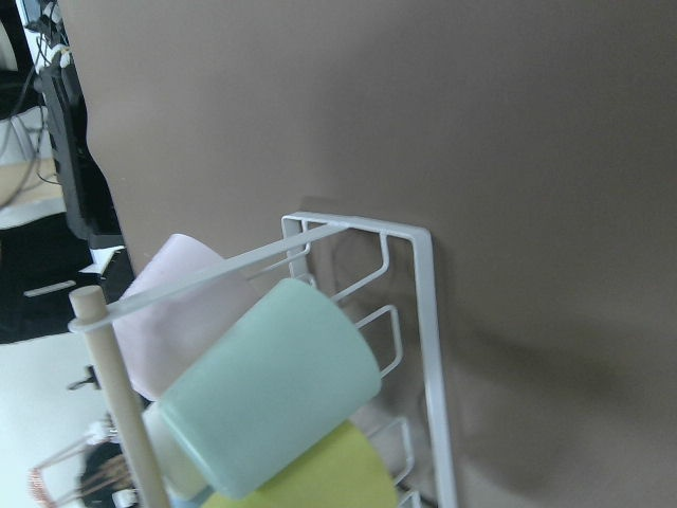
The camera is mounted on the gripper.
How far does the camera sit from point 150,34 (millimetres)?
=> 466 millimeters
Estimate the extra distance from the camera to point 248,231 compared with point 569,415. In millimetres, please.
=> 191 millimeters
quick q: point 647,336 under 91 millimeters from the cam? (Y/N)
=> N
